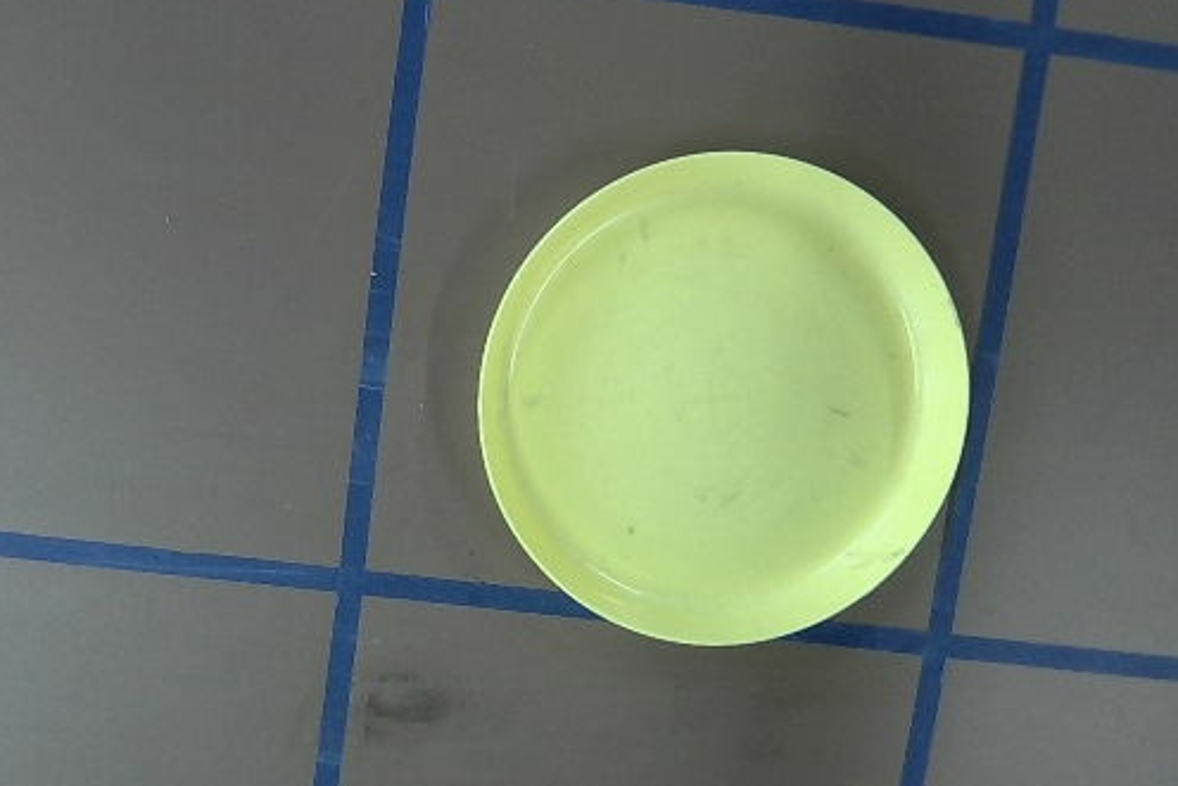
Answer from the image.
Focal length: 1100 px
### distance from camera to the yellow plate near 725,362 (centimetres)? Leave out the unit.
42

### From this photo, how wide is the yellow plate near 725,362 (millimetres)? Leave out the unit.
186

